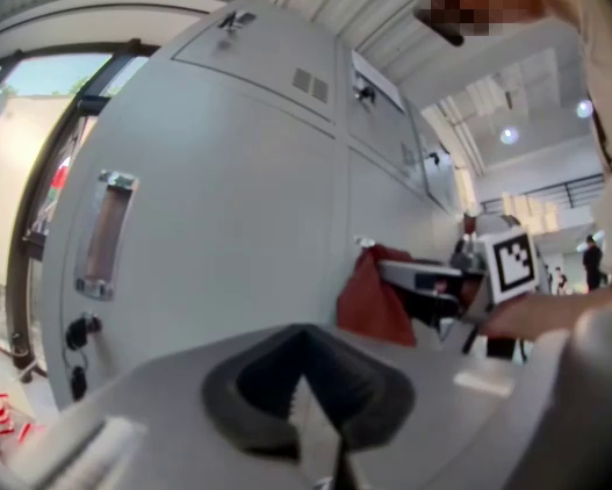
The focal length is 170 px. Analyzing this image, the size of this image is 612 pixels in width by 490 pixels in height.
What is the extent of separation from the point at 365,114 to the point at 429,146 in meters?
0.374

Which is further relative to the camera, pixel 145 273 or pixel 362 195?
pixel 362 195

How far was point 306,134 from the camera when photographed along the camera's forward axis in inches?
8.47

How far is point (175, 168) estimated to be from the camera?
0.132 meters

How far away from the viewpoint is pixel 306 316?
0.188 m

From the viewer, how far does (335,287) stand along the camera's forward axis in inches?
8.37

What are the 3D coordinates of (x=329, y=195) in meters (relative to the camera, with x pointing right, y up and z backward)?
(0.031, 0.065, -0.223)

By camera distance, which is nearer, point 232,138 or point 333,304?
point 232,138

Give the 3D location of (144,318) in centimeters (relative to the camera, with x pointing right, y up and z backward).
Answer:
(-13.4, -6.3, -10.9)

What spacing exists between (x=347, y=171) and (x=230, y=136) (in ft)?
0.555

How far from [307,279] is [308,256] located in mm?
26

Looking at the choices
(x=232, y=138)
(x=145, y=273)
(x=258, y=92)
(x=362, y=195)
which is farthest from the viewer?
(x=362, y=195)

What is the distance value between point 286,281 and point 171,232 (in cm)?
11.9

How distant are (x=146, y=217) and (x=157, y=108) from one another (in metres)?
0.123

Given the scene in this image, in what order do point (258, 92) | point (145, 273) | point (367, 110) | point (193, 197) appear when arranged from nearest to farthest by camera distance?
point (145, 273) < point (193, 197) < point (258, 92) < point (367, 110)

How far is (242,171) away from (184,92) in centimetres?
12.6

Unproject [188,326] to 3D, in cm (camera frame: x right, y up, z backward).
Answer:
(-10.1, -7.2, -12.8)

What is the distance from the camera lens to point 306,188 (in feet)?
0.674

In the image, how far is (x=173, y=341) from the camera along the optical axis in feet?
0.389

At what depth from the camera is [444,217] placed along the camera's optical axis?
46.9 centimetres

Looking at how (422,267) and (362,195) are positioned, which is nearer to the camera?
(422,267)

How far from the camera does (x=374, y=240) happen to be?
0.262m

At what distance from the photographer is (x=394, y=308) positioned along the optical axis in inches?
7.74
